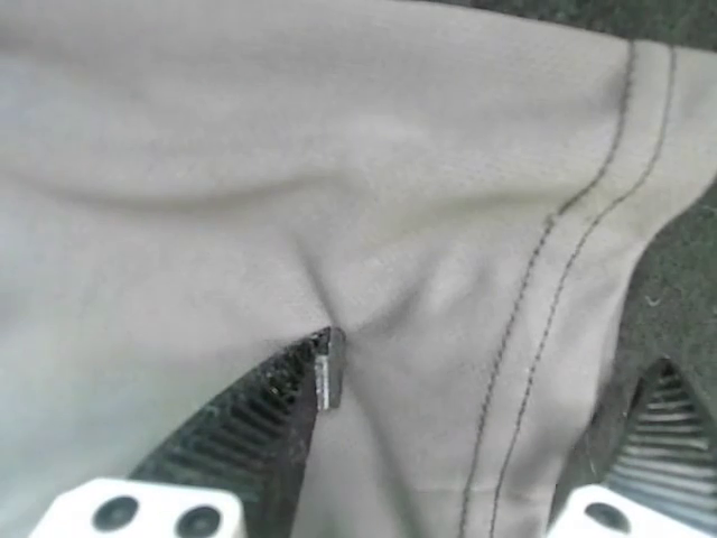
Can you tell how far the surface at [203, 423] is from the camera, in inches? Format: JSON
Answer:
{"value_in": 3.7}
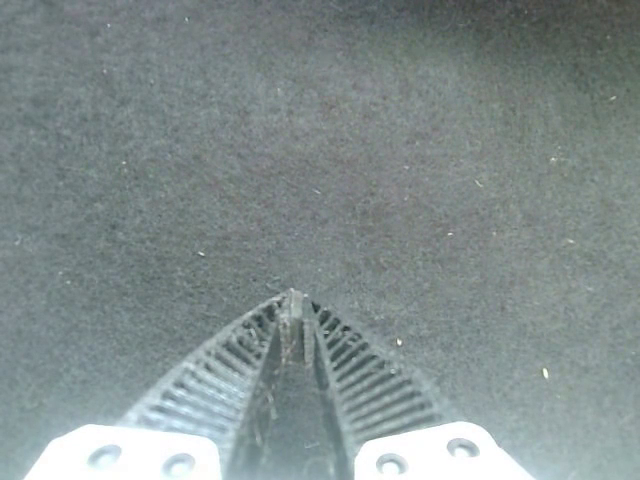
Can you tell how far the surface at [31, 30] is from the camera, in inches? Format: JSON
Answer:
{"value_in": 6.8}
